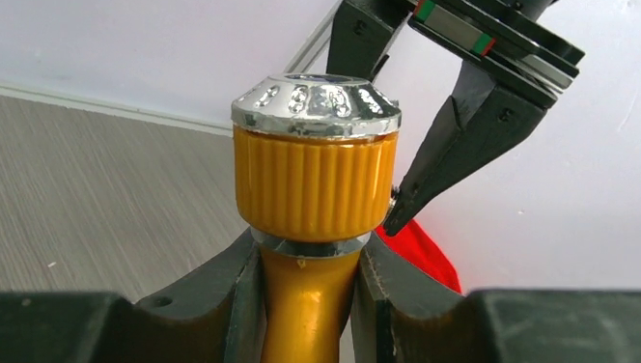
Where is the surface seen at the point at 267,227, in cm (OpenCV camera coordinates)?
(-1.2, 1.0, 9.5)

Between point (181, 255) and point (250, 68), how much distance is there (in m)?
0.447

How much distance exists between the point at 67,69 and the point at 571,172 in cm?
73.8

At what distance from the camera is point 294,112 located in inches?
3.34

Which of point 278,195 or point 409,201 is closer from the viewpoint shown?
point 278,195

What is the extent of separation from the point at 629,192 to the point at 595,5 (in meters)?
0.283

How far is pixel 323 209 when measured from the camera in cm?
9.0

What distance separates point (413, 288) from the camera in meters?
0.083

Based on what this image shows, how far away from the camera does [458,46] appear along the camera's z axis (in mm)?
146

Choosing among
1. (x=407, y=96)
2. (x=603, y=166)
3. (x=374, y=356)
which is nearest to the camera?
(x=374, y=356)

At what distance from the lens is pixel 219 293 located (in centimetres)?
7.9

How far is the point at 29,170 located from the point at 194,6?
13.36 inches

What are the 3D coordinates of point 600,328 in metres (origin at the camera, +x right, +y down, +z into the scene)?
(0.021, 0.011, 0.032)

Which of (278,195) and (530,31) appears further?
(530,31)

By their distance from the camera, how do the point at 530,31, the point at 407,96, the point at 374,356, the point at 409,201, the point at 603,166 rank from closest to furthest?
the point at 374,356 → the point at 530,31 → the point at 409,201 → the point at 603,166 → the point at 407,96

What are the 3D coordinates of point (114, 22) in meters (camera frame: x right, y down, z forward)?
(-0.273, -0.210, 0.543)

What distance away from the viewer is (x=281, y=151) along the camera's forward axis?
86mm

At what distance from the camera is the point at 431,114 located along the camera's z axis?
728 mm

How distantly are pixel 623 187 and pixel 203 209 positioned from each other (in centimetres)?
58.8

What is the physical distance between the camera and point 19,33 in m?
0.481

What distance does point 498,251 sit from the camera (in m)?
0.674

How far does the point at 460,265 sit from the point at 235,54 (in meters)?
0.526

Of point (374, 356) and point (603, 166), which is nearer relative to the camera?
point (374, 356)
